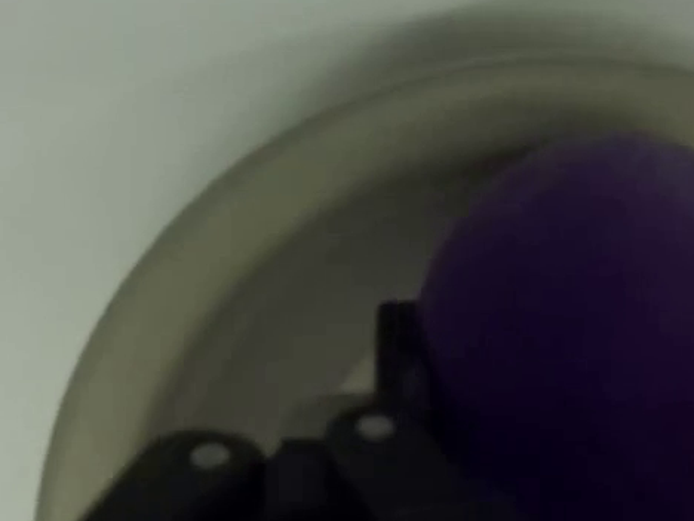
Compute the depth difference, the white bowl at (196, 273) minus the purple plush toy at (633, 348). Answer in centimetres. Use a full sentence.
The range offset of the white bowl at (196, 273) beyond the purple plush toy at (633, 348) is 6.1 centimeters.

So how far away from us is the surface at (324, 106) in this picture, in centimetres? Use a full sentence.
Seen from the camera, the surface at (324, 106) lies at a depth of 19.0 centimeters.

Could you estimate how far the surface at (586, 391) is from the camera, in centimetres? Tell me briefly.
The surface at (586, 391) is at a depth of 12.7 centimeters.

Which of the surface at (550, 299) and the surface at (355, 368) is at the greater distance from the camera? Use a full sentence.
Of the two, the surface at (550, 299) and the surface at (355, 368), the farther is the surface at (355, 368).

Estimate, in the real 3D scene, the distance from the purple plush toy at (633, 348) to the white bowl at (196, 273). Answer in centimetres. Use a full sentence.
The straight-line distance between the purple plush toy at (633, 348) and the white bowl at (196, 273) is 8.6 centimeters.

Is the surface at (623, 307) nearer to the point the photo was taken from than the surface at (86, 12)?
Yes.

